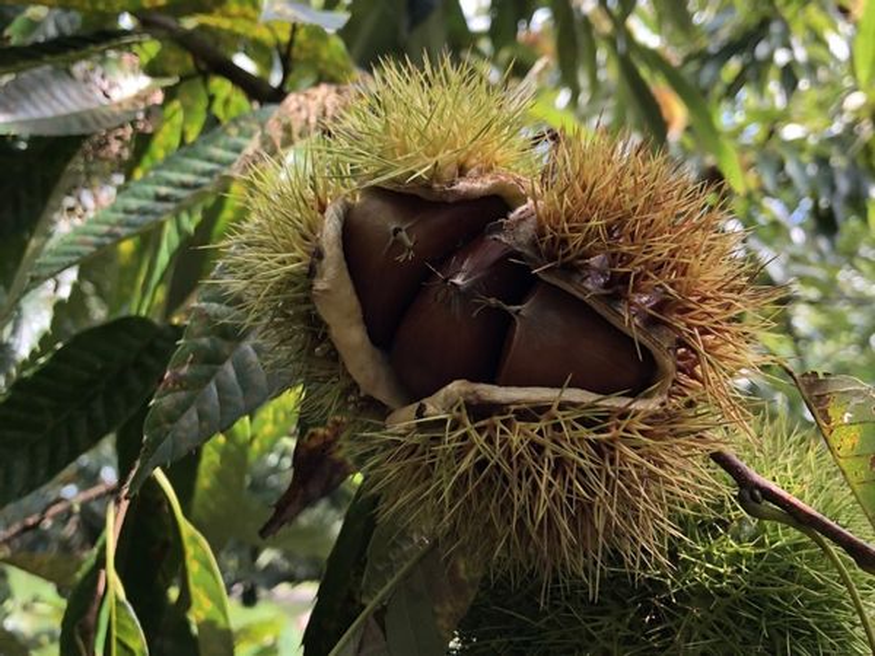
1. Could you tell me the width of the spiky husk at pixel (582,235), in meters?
0.097 m
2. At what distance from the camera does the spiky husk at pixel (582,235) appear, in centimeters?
25.2 cm
